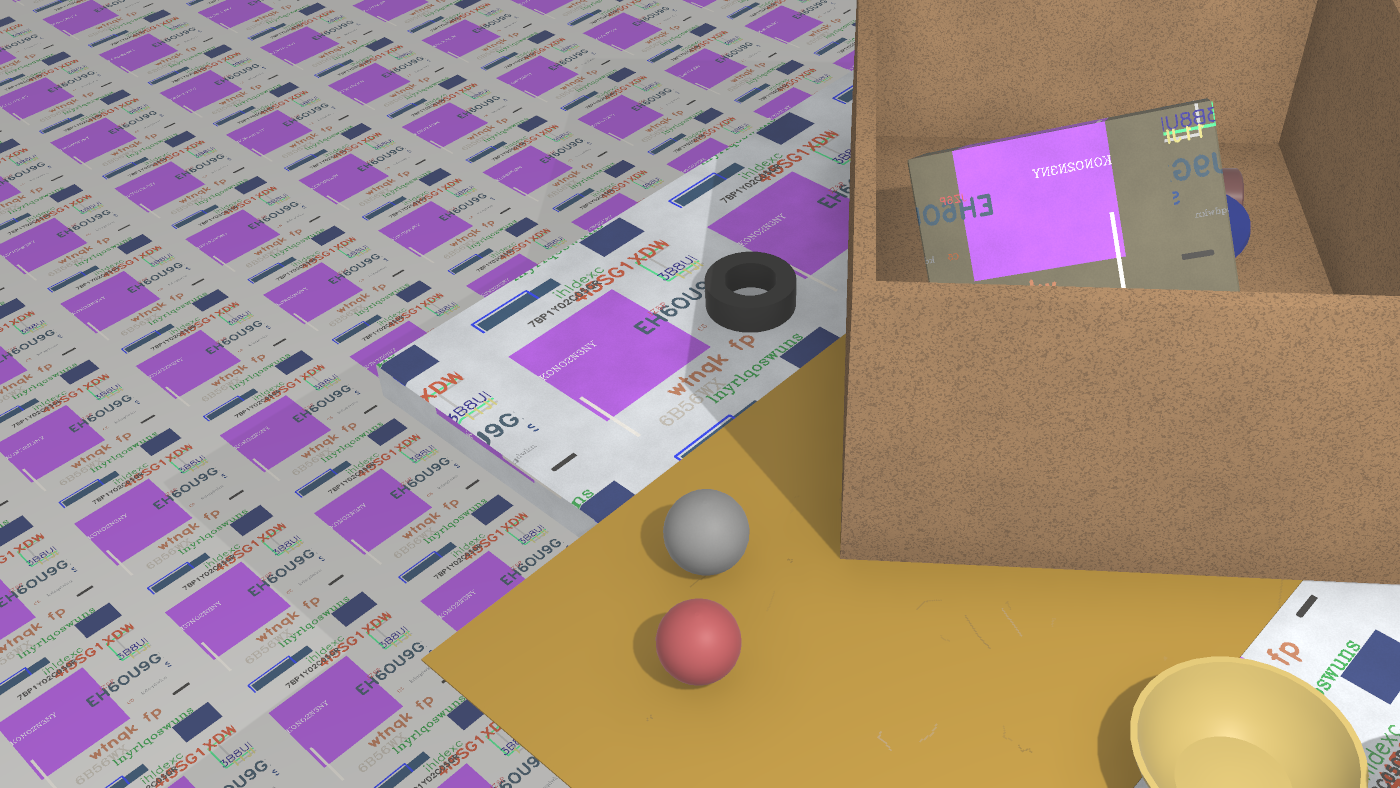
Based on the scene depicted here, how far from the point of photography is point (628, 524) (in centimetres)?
76.2

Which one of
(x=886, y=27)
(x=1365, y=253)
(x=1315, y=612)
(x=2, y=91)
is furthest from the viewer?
(x=2, y=91)

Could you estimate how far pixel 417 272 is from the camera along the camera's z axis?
1.922m

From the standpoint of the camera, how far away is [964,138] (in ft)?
3.334

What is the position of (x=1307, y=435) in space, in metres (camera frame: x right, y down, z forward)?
(0.272, 0.019, 0.656)

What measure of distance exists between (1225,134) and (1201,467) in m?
0.406

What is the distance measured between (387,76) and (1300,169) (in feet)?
5.422

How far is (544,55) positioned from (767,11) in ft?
1.248

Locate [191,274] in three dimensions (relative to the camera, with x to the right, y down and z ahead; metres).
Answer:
(-0.672, -0.158, 1.935)

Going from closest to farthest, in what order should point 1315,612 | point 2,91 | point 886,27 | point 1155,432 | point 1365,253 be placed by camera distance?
1. point 1155,432
2. point 1315,612
3. point 1365,253
4. point 886,27
5. point 2,91

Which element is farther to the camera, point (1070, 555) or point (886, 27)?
point (886, 27)

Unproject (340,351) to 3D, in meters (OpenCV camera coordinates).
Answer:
(-0.444, -0.052, 1.808)

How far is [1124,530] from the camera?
0.707m

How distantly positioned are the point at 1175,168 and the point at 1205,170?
0.047ft

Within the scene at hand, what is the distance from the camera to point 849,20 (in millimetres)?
2386

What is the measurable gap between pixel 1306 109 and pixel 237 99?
1746mm

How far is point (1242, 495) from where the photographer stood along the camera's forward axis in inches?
26.93

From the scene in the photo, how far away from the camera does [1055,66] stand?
3.197 ft

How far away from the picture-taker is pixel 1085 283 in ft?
2.482

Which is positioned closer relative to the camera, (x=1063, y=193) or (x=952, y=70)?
(x=1063, y=193)

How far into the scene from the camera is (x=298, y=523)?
5.230 ft
